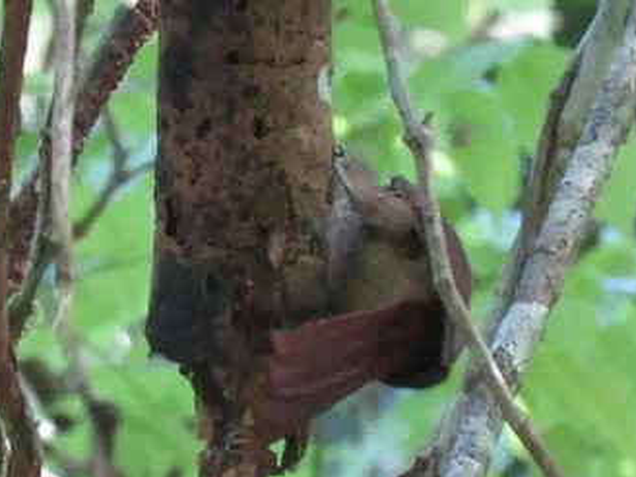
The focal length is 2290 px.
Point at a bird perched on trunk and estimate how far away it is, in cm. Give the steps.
Pixel: (365, 311)
Edges: (284, 458), (419, 194)
Apparent size = √((419 - 284)² + (458 - 194)²) = 297 px
Physical size ≈ 11.5 cm
Depth = focal length · physical size / apparent size = 2290 · 11.5 / 297 = 88.7 cm
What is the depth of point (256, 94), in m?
0.854
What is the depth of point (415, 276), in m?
0.893
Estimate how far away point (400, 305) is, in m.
0.879
